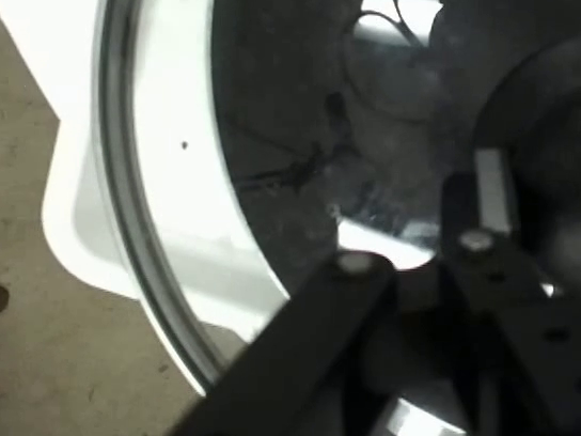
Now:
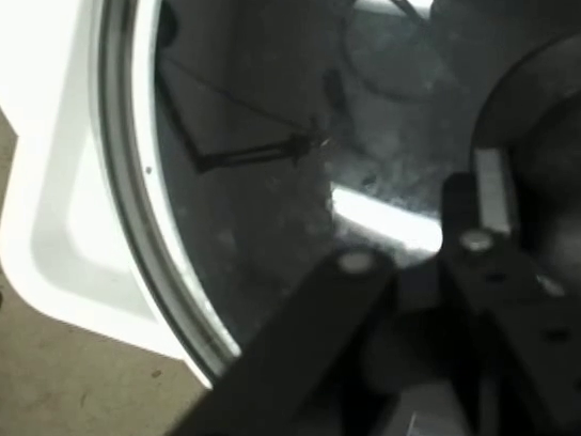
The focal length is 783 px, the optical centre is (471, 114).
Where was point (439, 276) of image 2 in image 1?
on the gripper
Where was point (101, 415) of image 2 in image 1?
[109, 410]
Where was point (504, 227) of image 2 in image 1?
on the gripper
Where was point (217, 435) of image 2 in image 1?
on the gripper
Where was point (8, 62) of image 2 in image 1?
[46, 45]
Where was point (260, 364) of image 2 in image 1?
on the gripper
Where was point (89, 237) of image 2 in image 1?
hidden
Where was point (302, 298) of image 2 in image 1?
on the gripper
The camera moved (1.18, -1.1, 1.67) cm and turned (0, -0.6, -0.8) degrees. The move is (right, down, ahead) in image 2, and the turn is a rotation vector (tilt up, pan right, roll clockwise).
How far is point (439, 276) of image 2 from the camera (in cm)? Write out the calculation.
Same point in image 1: it moves with the camera, so can't triangulate
Estimated depth: about 12.6 cm
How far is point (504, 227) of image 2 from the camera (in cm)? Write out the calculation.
Same point in image 1: it moves with the camera, so can't triangulate
Estimated depth: about 13.2 cm
